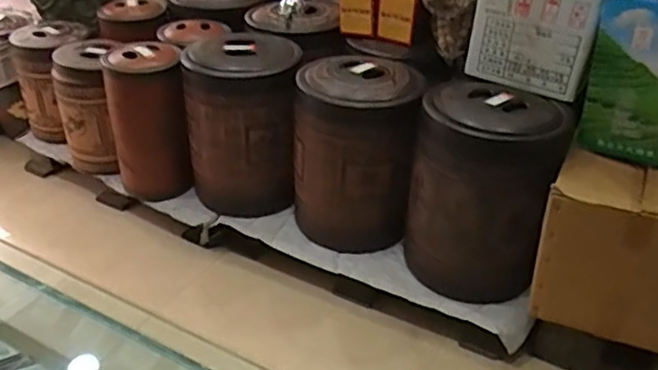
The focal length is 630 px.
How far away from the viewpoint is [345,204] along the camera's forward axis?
70.07 inches

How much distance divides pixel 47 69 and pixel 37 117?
0.332 metres

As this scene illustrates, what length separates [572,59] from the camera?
163.9cm

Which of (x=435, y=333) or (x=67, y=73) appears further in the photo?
(x=67, y=73)

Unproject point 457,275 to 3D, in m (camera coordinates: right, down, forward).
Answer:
(0.372, 0.260, 1.806)

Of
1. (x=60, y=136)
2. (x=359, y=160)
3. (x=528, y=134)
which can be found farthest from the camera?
(x=60, y=136)

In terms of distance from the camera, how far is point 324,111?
174.1cm

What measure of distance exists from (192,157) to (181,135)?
0.398 feet

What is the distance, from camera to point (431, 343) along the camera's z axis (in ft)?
6.047

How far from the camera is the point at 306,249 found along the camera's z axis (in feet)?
6.570

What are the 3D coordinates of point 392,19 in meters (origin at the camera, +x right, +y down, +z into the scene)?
(0.207, -0.540, 2.041)

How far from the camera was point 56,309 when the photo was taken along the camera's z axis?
84.1 centimetres

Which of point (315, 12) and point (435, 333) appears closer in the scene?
point (435, 333)

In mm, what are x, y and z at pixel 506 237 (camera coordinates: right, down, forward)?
(460, 135, 1621)

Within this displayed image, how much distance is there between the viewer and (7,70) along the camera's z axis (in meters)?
2.437

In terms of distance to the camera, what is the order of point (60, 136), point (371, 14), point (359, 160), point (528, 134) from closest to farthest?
1. point (528, 134)
2. point (359, 160)
3. point (371, 14)
4. point (60, 136)

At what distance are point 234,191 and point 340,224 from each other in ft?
1.743

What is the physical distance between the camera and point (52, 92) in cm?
232.4

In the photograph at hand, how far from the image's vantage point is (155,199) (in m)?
2.294

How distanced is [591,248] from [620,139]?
0.316 m

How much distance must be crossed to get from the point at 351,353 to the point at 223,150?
74.6 centimetres

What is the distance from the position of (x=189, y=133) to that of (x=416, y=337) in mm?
954

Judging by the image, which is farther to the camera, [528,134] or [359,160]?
[359,160]
